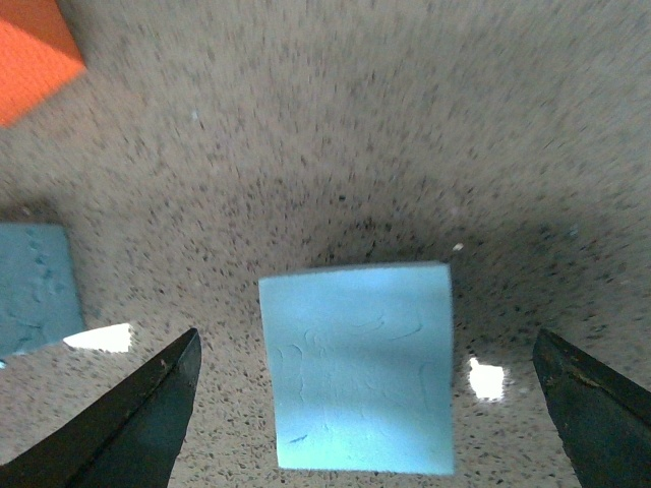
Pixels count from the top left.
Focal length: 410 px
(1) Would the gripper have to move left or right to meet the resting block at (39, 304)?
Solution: left
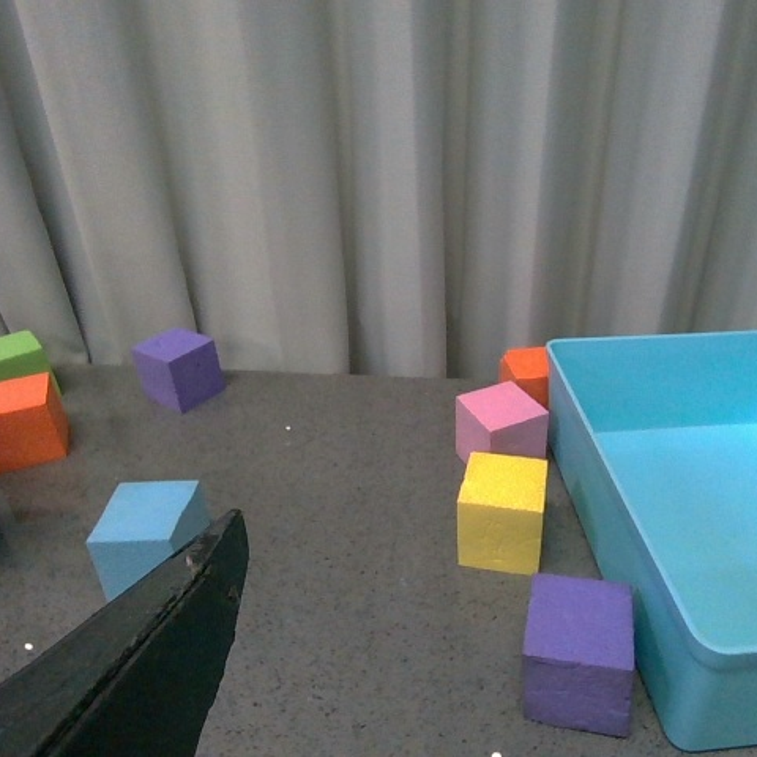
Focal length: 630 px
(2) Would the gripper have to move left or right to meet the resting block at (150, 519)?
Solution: left
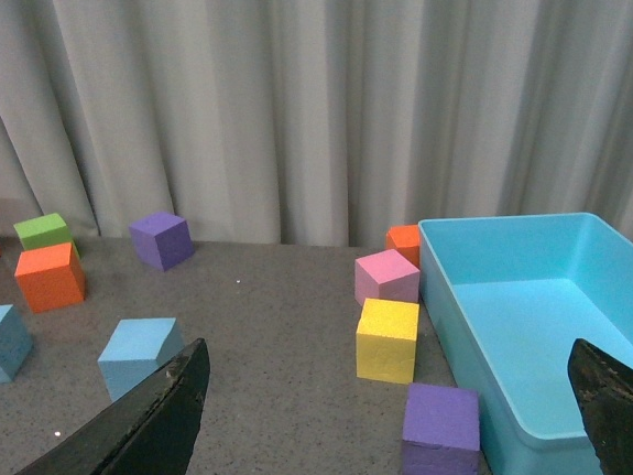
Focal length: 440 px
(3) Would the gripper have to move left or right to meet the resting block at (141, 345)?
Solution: left
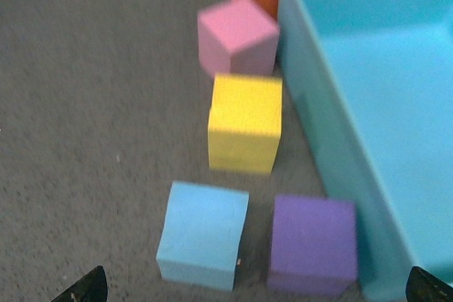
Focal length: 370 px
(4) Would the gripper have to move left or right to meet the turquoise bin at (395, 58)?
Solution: right
